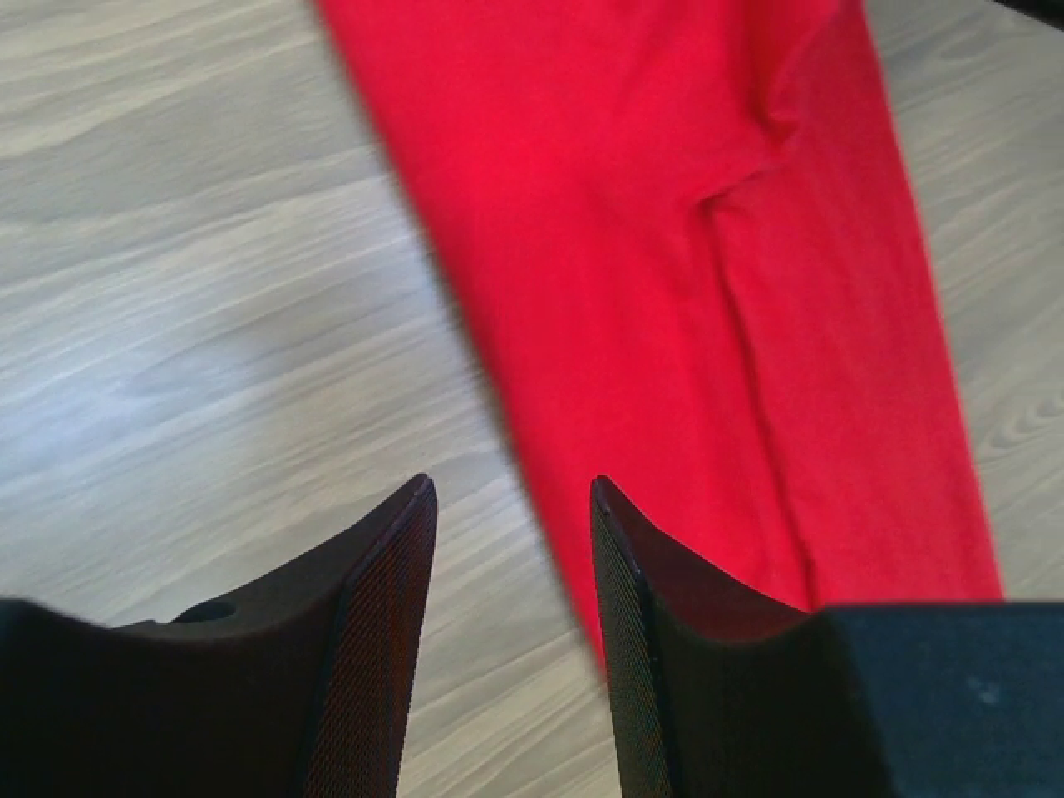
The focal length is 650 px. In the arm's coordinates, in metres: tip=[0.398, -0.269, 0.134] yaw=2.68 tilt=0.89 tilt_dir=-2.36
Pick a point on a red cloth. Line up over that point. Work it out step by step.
Red cloth: pixel (659, 190)
Where the gripper would land: (415, 442)
Error right in the picture ≈ 0.100 m
Error up in the picture ≈ 0.104 m
Picture right, in the arm's axes = (cos(yaw), sin(yaw)) = (cos(2.68), sin(2.68)) = (-0.895, 0.445)
Picture up, in the arm's axes = (-sin(yaw), cos(yaw)) = (-0.445, -0.895)
Move = error right × picture right + error up × picture up = 0.100 × (-0.895, 0.445) + 0.104 × (-0.445, -0.895) = (-0.136, -0.049) m
New position = tip + move = (0.398, -0.269) + (-0.136, -0.049) = (0.262, -0.318) m
Length of the move = √((-0.136)² + (-0.049)²) = 0.145 m
Lined up already (within 0.02 m)? 0.145 ≥ 0.02, so no
